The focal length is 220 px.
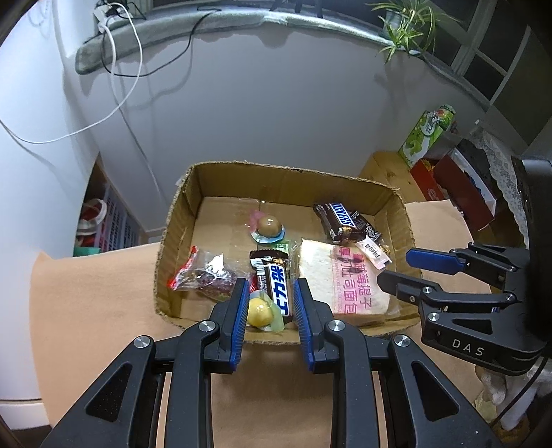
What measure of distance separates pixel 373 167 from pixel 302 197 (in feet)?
2.236

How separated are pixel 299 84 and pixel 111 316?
608 mm

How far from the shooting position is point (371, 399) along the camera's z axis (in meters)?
0.042

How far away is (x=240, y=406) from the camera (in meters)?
0.163

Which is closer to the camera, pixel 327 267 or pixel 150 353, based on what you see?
pixel 150 353

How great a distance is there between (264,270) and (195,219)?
0.348 feet

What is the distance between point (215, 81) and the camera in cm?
42.1

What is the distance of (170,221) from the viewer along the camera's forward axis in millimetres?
184

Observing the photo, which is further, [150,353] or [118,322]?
[118,322]

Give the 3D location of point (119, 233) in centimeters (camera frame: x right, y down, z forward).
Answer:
(-55.0, 3.2, 62.4)

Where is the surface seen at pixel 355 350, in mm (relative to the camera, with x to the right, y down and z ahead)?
(28, 44, 63)

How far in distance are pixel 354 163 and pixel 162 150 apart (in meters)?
0.714

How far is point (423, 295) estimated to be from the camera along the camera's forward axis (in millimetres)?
107

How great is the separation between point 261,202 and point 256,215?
0.91 inches

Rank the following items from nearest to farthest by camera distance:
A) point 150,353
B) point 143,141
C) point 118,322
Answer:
point 150,353, point 118,322, point 143,141

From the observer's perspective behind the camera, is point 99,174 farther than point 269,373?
Yes

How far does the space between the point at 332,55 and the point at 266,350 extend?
60.8cm

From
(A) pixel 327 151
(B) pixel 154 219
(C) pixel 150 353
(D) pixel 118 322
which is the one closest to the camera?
(C) pixel 150 353

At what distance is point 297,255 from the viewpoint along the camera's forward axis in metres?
0.221

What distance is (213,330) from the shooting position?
74 millimetres

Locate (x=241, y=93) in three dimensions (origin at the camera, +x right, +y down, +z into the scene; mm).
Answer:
(-85, -327, 470)

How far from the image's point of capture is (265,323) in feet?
0.579

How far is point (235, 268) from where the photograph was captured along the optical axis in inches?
8.61
